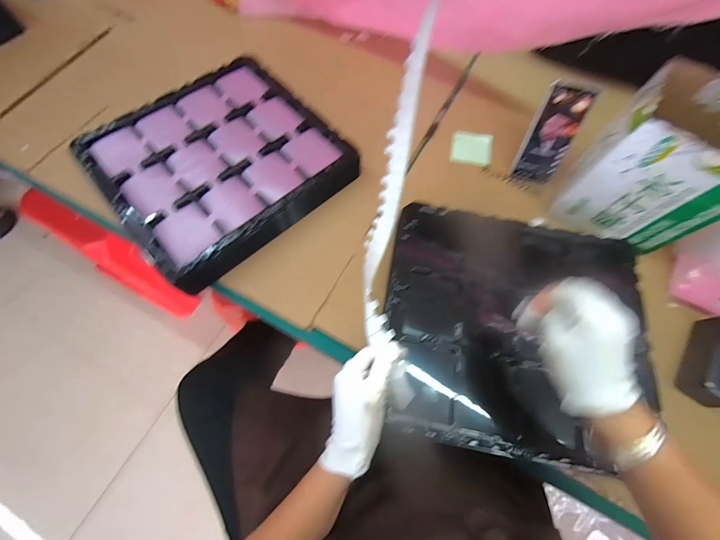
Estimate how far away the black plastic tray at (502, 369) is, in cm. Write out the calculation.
Edge pixels: (388, 326), (645, 326)
True size ≈ 37.7 cm
Size in pixels = 645 − 388 = 257 px
Focal length ≈ 310 px
Distance from the camera = focal length × true size ÷ size in pixels = 310 × 37.7 ÷ 257 = 45.5 cm
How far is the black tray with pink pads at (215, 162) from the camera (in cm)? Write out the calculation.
Edge pixels: (123, 229), (300, 100)
True size ≈ 39.0 cm
Size in pixels = √((300 − 123)² + (229 − 100)²) = 219 px
Distance from the camera = focal length × true size ÷ size in pixels = 310 × 39.0 ÷ 219 = 55.2 cm
